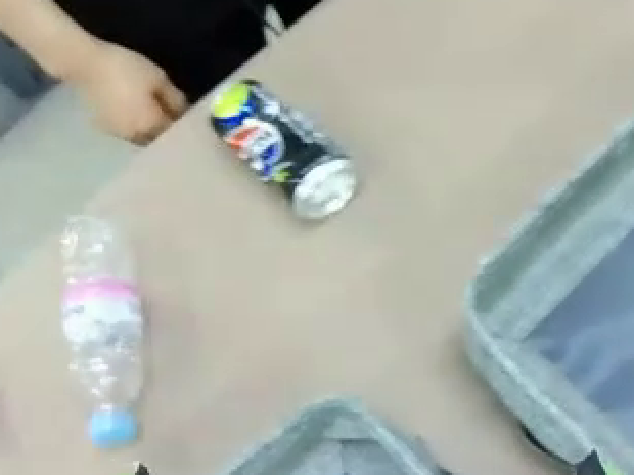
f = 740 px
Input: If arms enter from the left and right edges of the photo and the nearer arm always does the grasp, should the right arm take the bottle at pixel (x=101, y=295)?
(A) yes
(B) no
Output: B
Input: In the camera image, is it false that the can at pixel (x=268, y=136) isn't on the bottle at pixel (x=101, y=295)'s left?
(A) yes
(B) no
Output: B
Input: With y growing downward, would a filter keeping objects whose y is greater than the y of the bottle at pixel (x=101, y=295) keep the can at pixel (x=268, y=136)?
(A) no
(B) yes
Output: A
